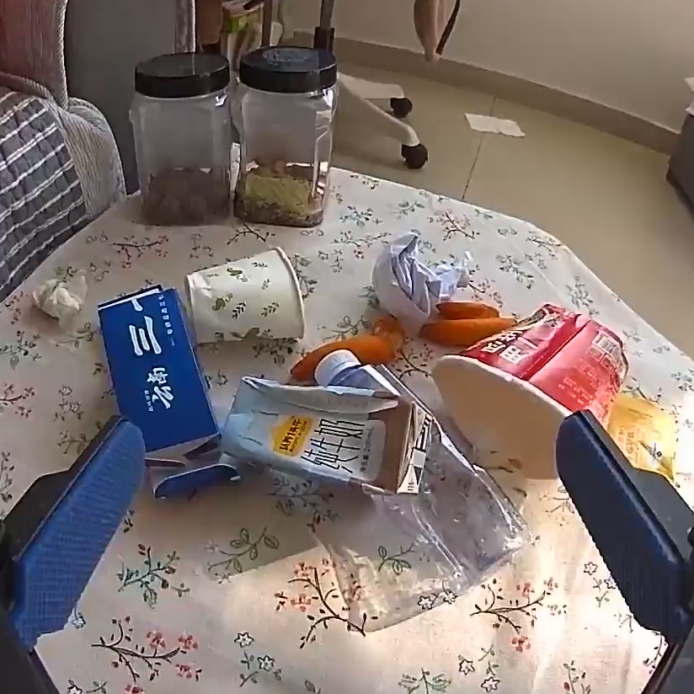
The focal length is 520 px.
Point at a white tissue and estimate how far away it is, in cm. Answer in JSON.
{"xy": [409, 288], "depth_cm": 38.6}
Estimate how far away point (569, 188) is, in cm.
124.0
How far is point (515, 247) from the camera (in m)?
0.531
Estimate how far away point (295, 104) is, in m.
0.453
